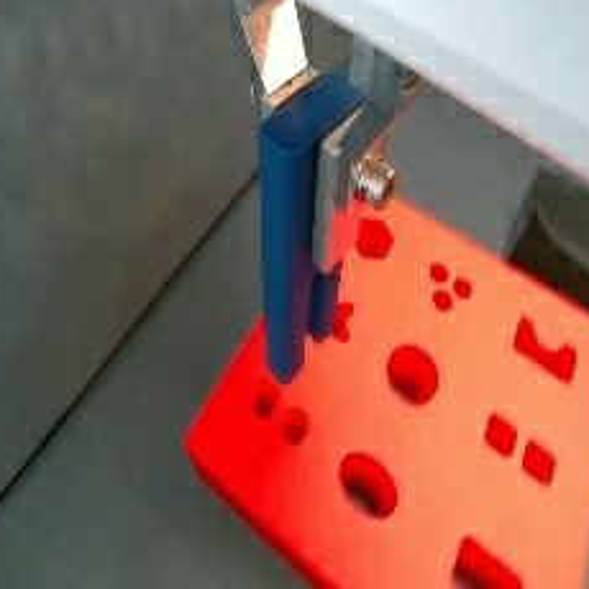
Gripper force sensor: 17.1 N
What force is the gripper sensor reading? 17.1 N
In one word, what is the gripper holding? Peg
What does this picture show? A metal gripper holds a blue two-pronged peg above a red board with variously shaped holes.
Depth-wise, the spot at (541, 198) or the spot at (539, 508): which comes first? the spot at (539, 508)
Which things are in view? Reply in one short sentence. In view are a blue peg, metal gripper fingers with a bolt, and a red board with holes on a grey surface.
The spot at (37, 323) closer than the slim blue two-pronged peg seen at (288, 231)? True or false? false
